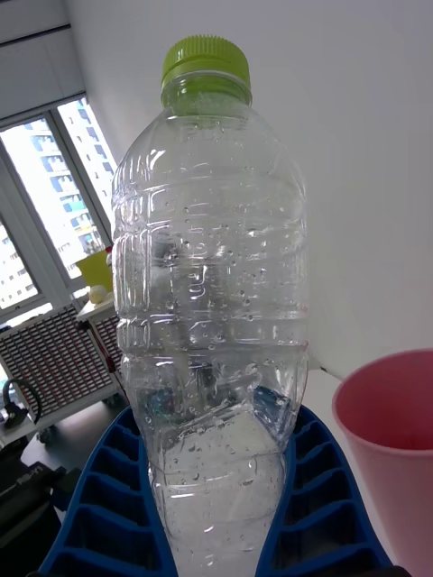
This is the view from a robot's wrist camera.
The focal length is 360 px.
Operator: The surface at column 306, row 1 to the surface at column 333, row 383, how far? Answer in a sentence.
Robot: The 3D distance between the surface at column 306, row 1 and the surface at column 333, row 383 comes to 71.7 cm.
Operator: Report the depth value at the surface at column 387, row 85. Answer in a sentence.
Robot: From where the picture was taken, the surface at column 387, row 85 is about 41.0 cm away.
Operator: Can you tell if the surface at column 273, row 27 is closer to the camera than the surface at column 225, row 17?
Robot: Yep.
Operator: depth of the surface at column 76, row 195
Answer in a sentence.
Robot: The depth at the surface at column 76, row 195 is 406.4 cm.
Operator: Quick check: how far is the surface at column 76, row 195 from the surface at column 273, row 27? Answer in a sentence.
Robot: The surface at column 76, row 195 and the surface at column 273, row 27 sit about 394.2 cm from each other.
